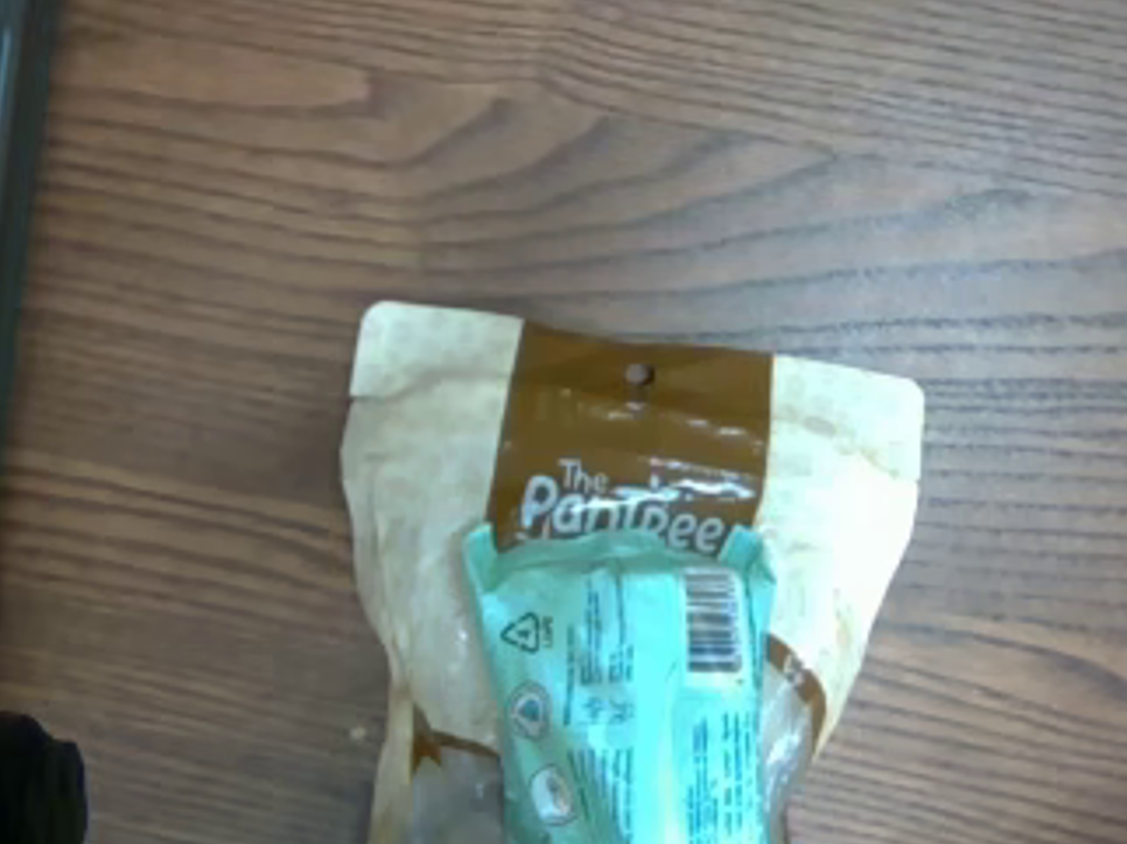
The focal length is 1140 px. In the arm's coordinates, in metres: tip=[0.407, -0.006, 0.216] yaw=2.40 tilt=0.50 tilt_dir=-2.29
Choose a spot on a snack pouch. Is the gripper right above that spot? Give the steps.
Snack pouch: at (589, 478)
Where the gripper would land: (613, 550)
Offset right in the picture ≈ -0.006 m
Offset up in the picture ≈ 0.017 m
Picture right, in the arm's axes = (cos(yaw), sin(yaw)) = (cos(2.40), sin(2.40)) = (-0.737, 0.675)
Picture up, in the arm's axes = (-sin(yaw), cos(yaw)) = (-0.675, -0.737)
Move = offset right · picture right + offset up · picture up = -0.006 · (-0.737, 0.675) + 0.017 · (-0.675, -0.737) = (-0.007, -0.017) m
Goal = tip + move = (0.407, -0.006) + (-0.007, -0.017) = (0.400, -0.023) m
Distance to move = √((-0.007)² + (-0.017)²) = 0.018 m
Lined up (within 0.02 m)? 0.018 < 0.02, so yes
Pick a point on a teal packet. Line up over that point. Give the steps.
Teal packet: at (621, 618)
Where the gripper would land: (613, 550)
Offset right in the picture ≈ 0.002 m
Offset up in the picture ≈ -0.016 m
Picture right, in the arm's axes = (cos(yaw), sin(yaw)) = (cos(2.40), sin(2.40)) = (-0.737, 0.675)
Picture up, in the arm's axes = (-sin(yaw), cos(yaw)) = (-0.675, -0.737)
Move = offset right · picture right + offset up · picture up = 0.002 · (-0.737, 0.675) + (-0.016) · (-0.675, -0.737) = (0.009, 0.013) m
Goal = tip + move = (0.407, -0.006) + (0.009, 0.013) = (0.416, 0.007) m
Distance to move = √(0.009² + 0.013²) = 0.016 m
Already lined up (within 0.02 m)? 0.016 < 0.02, so yes
